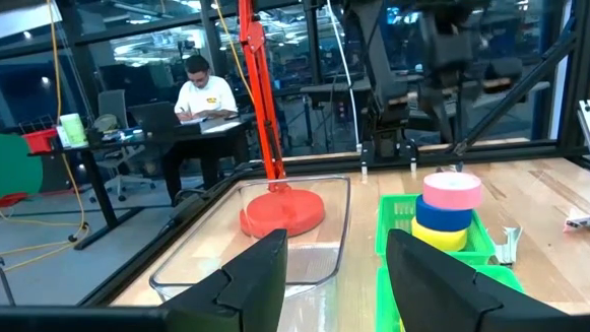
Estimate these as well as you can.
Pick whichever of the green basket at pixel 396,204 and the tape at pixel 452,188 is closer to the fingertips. The tape
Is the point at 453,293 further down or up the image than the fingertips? Down
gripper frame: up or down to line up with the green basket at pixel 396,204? Down
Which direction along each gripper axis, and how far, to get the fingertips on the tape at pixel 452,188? Right: 0.152 m, down: 0.071 m, forward: 0.245 m
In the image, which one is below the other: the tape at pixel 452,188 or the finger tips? The finger tips
